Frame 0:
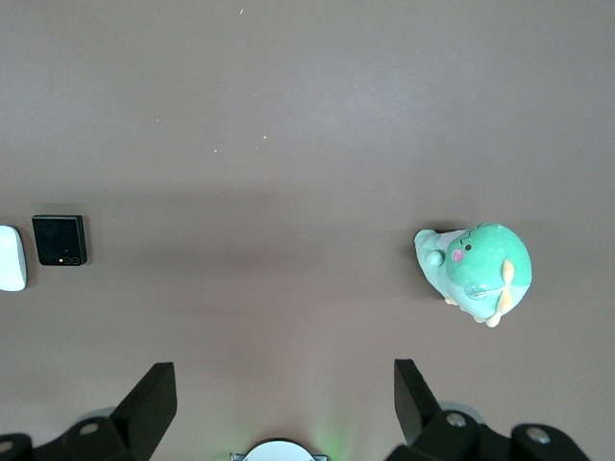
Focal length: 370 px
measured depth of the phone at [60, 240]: 23.3 inches
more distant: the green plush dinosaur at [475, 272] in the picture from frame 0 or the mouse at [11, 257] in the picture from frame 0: the mouse
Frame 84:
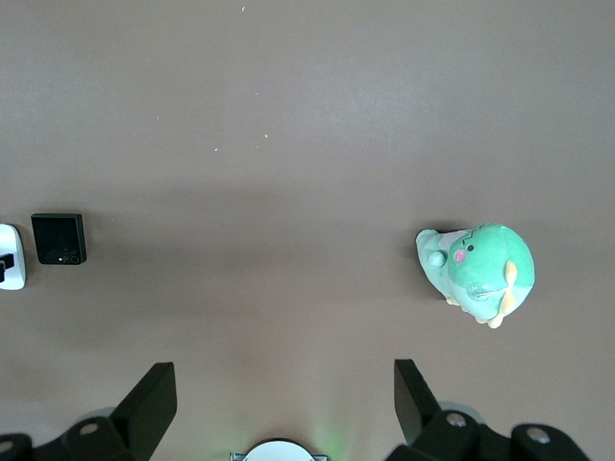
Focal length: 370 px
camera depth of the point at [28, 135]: 22.3 inches
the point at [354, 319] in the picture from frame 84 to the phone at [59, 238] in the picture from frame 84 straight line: 19.7 inches
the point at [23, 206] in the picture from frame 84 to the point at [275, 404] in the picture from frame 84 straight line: 21.4 inches
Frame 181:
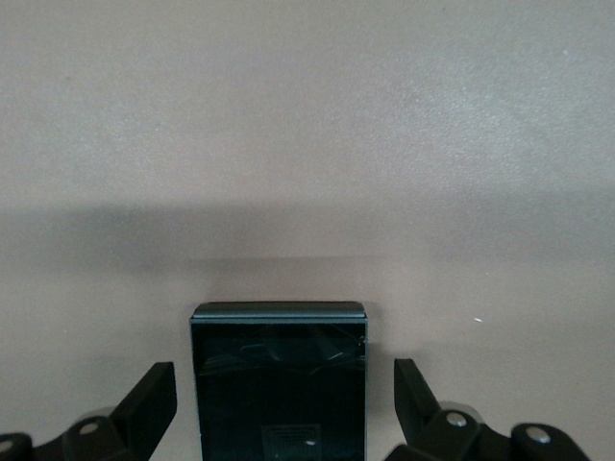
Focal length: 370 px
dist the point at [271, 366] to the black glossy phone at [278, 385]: 0.3 inches
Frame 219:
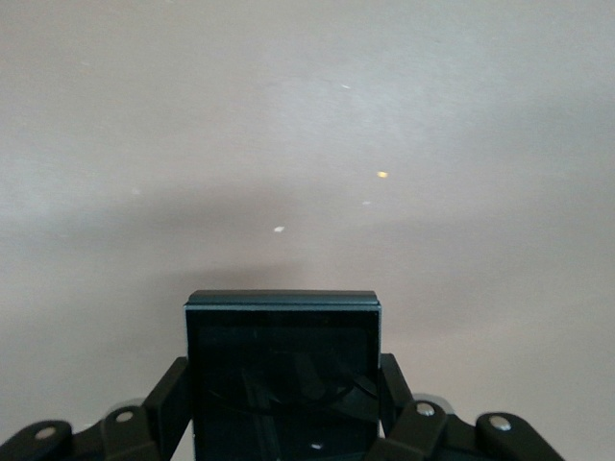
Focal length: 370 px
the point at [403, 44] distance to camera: 9.4 inches
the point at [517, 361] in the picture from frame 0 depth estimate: 26.6 inches
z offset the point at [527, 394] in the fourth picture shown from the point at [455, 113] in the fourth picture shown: 1.7 inches
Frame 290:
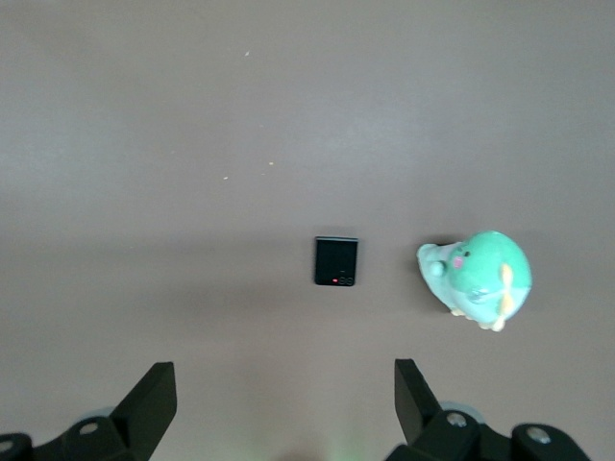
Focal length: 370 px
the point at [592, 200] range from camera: 24.7 inches
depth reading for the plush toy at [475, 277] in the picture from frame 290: 18.8 inches
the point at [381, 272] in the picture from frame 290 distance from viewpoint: 25.5 inches
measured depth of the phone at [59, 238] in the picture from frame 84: 23.1 inches
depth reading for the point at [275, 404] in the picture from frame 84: 27.0 inches
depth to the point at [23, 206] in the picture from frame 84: 23.3 inches
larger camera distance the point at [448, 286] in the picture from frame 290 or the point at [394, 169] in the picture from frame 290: the point at [394, 169] in the picture from frame 290
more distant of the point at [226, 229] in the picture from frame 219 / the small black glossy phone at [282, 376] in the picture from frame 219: the point at [226, 229] in the picture from frame 219
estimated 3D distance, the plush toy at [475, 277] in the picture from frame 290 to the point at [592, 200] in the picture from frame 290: 12.9 inches
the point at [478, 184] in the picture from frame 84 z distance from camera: 23.4 inches
